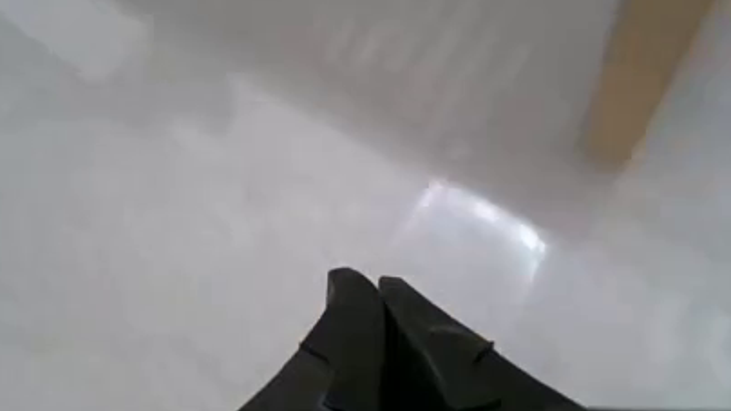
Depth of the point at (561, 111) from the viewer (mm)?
253 millimeters, roughly.

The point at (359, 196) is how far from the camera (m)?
Its depth is about 0.263 meters.

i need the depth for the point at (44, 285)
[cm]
That's 29.0 centimeters.

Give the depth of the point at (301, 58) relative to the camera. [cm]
Roughly 29.0 centimeters.

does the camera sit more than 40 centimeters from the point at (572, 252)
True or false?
False.

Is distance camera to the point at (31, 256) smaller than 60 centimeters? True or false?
True.

